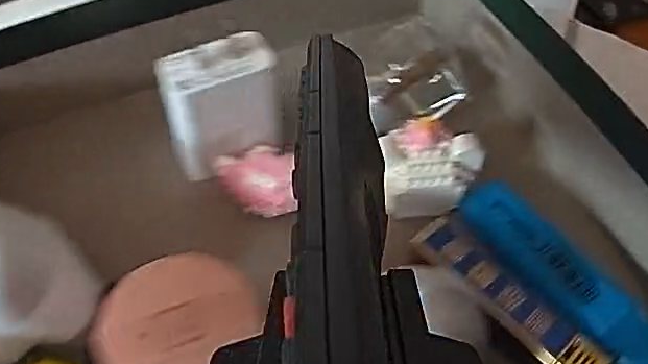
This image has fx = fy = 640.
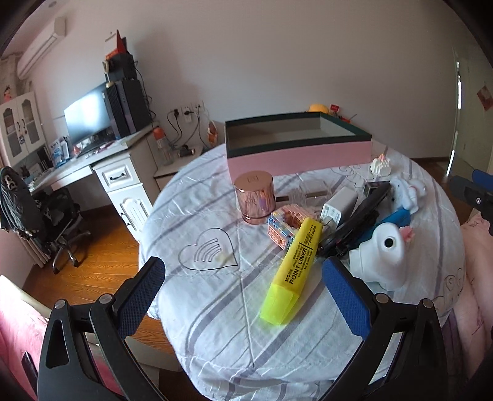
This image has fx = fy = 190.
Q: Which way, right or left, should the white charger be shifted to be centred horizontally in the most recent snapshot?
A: left
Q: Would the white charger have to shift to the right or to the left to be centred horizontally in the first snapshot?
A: right
